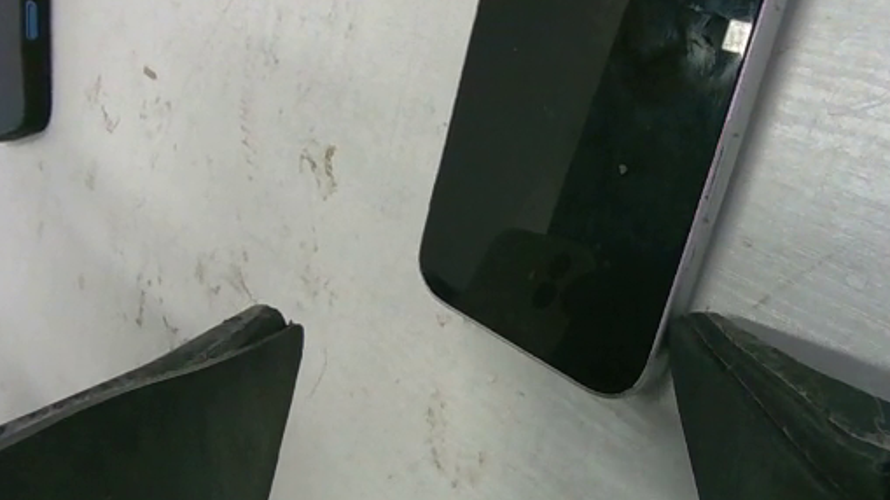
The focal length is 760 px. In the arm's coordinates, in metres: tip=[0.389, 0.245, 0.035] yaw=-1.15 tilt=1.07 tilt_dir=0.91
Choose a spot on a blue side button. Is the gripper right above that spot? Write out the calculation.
Blue side button: at (32, 9)
Where the gripper would land: (550, 316)
Gap right in the image ≈ -0.315 m
Gap up in the image ≈ 0.130 m
Image right, in the arm's axes = (cos(yaw), sin(yaw)) = (cos(-1.15), sin(-1.15)) = (0.408, -0.913)
Image up, in the arm's axes = (-sin(yaw), cos(yaw)) = (0.913, 0.408)
Move = gap right · image right + gap up · image up = -0.315 · (0.408, -0.913) + 0.130 · (0.913, 0.408) = (-0.010, 0.341) m
New position = tip + move = (0.389, 0.245) + (-0.010, 0.341) = (0.379, 0.586) m
Distance to move = √((-0.010)² + 0.341²) = 0.341 m
Lined up (within 0.02 m)? 0.341 ≥ 0.02, so no
